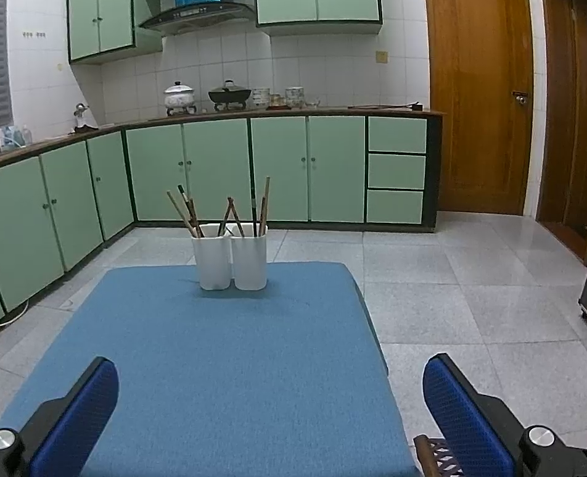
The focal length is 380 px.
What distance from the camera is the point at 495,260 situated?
2040mm

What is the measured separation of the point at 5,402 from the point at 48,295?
864 mm

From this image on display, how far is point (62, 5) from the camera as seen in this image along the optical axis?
7.098ft

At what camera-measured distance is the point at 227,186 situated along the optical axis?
2.513 metres

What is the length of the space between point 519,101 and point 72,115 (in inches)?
139.45

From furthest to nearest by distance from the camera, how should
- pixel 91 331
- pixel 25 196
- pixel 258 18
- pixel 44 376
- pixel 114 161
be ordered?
pixel 114 161, pixel 258 18, pixel 25 196, pixel 91 331, pixel 44 376

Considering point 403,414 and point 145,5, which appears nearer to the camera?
point 403,414

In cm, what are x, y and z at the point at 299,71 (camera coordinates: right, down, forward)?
(5.7, -125.2, 266.6)

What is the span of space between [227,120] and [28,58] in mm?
1556

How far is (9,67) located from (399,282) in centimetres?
276.7

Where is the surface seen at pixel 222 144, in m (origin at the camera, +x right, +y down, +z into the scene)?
(-0.461, -0.621, 2.409)

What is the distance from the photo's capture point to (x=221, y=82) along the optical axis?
9.072ft

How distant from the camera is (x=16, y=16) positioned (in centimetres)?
173.9

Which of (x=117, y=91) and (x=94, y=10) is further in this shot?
(x=117, y=91)

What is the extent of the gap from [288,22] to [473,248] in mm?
1838

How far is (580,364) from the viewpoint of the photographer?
1132 mm

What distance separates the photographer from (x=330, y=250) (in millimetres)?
2216

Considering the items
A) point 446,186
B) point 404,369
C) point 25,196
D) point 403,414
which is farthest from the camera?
point 446,186

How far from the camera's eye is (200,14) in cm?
217.0

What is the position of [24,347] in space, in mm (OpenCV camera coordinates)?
(-1175, 473, 1309)

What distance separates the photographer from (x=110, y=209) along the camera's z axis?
2.361 m

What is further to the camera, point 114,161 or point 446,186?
point 446,186

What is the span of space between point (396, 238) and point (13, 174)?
2234 mm
